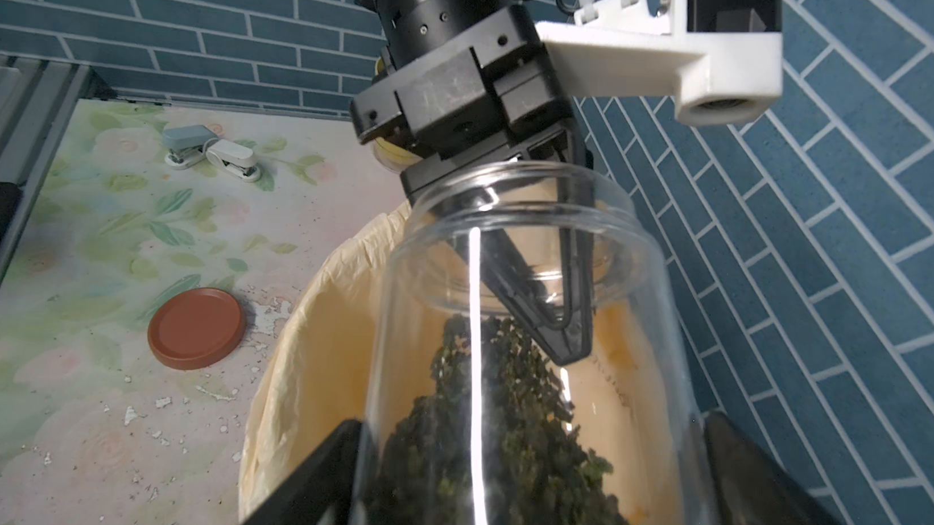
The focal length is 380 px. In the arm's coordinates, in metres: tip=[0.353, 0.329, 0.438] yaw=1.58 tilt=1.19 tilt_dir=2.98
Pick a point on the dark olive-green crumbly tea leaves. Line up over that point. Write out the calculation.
Dark olive-green crumbly tea leaves: pixel (503, 426)
Going straight down, the gripper lands at: (525, 431)
Offset right in the picture ≈ -0.015 m
Offset up in the picture ≈ -0.006 m
Picture right, in the arm's axes = (cos(yaw), sin(yaw)) = (cos(1.58), sin(1.58)) = (-0.009, 1.000)
Picture up, in the arm's axes = (-sin(yaw), cos(yaw)) = (-1.000, -0.009)
Move = offset right × picture right + offset up × picture up = -0.015 × (-0.009, 1.000) + (-0.006) × (-1.000, -0.009) = (0.006, -0.015) m
Goal = tip + move = (0.353, 0.329) + (0.006, -0.015) = (0.359, 0.314) m
Distance to move = √(0.006² + (-0.015)²) = 0.016 m
Lined up to begin with (within 0.02 m)? 0.016 < 0.02, so yes
